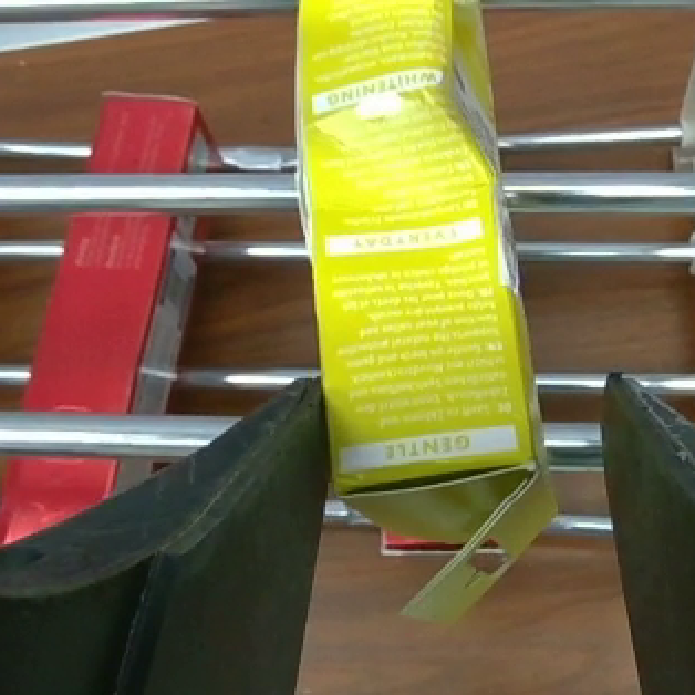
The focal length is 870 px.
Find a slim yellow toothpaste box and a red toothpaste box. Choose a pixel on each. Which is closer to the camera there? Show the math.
Slim yellow toothpaste box: pixel (426, 366), depth ~ 13.9 cm
Red toothpaste box: pixel (122, 295), depth ~ 31.8 cm
Depths: 13.9 < 31.8
Closer to the camera: slim yellow toothpaste box
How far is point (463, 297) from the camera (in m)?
0.144
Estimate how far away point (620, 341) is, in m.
0.383
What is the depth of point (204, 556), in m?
0.082
